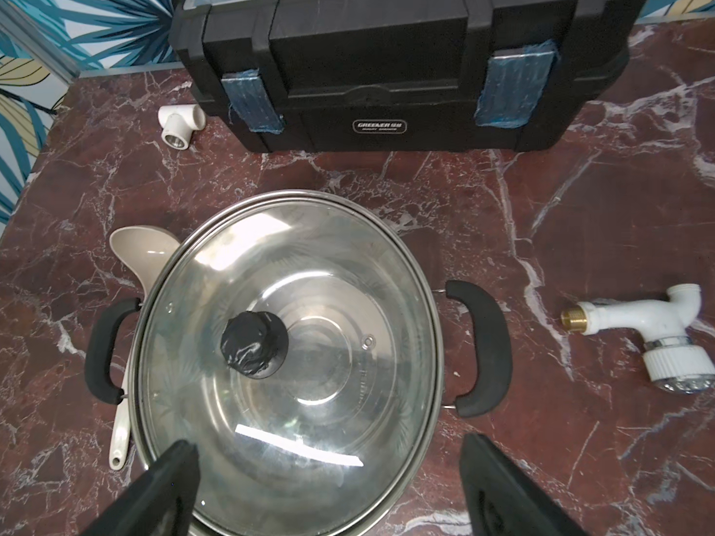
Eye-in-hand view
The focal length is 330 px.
Prompt: Compute the depth of the small white T-shaped pipe fitting at (180,123) in camera coordinates. Use cm. Roughly is fine. Digits only.
Response: 46

Prompt: Quick one: depth of the black toolbox at (399,53)? Use cm. Roughly is fine. Digits only.
Response: 28

Prompt: Find the depth of the black knob at (255,345). Use cm. Roughly is fine. Digits only.
Response: 21

